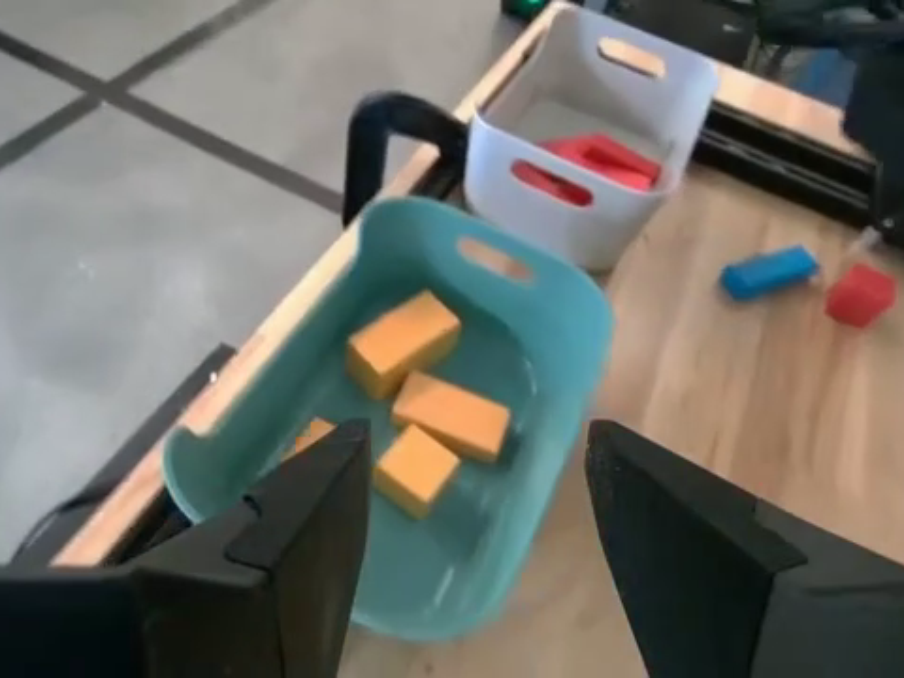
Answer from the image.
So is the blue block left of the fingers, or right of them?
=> The side of the gripper that the blue block is on is the right.
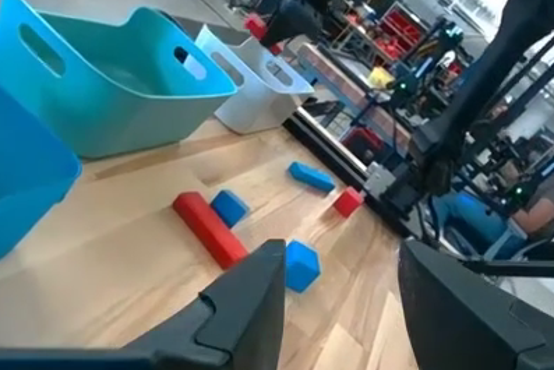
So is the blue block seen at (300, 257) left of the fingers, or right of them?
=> The side of the gripper that the blue block seen at (300, 257) is on is the left.
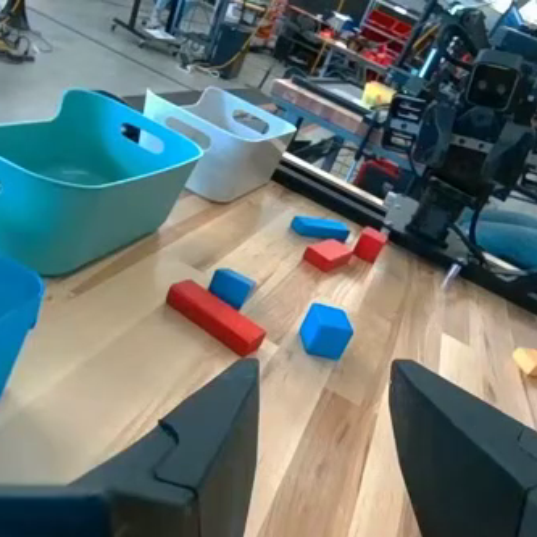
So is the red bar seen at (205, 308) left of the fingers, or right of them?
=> The side of the gripper that the red bar seen at (205, 308) is on is the left.
